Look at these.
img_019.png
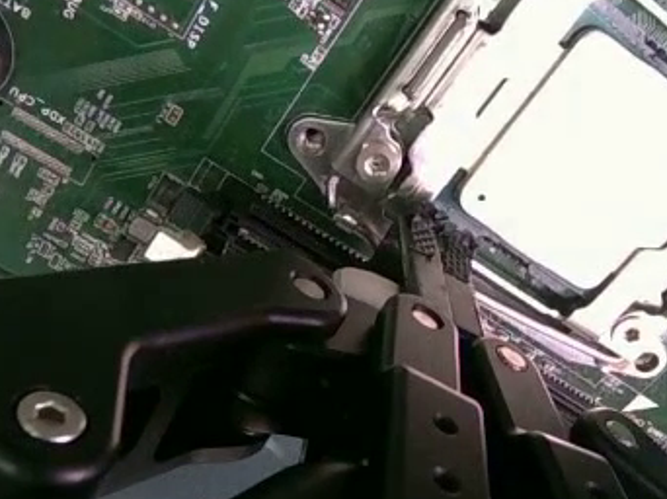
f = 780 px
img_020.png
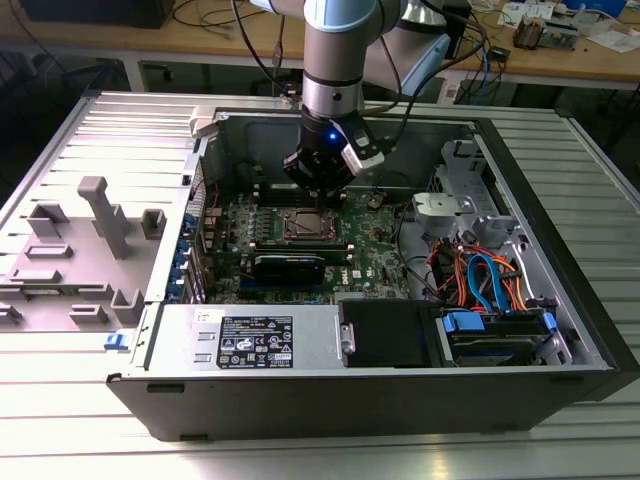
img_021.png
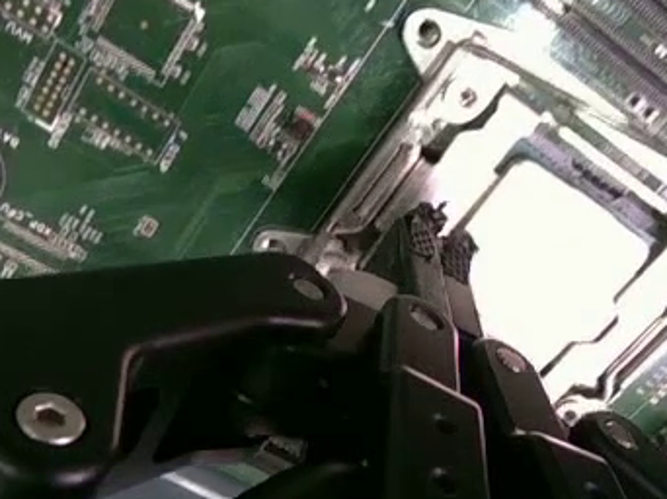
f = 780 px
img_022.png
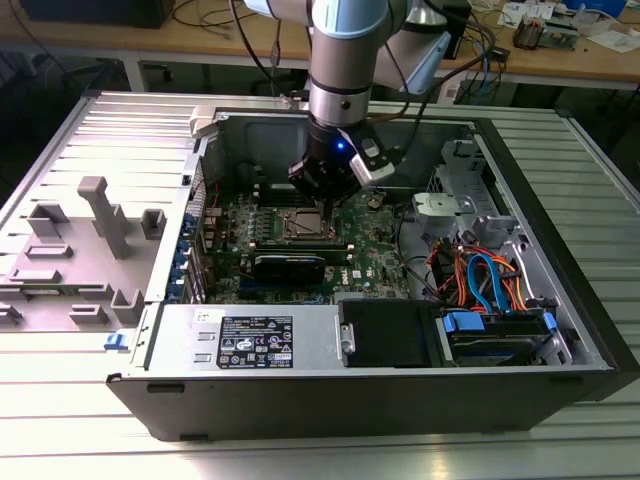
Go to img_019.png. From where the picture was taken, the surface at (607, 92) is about 14.5 centimeters away.
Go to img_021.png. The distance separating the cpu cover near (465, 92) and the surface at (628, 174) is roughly 4.0 centimeters.
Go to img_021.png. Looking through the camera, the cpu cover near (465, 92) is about 15.2 centimeters away.
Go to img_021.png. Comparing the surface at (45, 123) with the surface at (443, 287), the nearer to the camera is the surface at (443, 287).
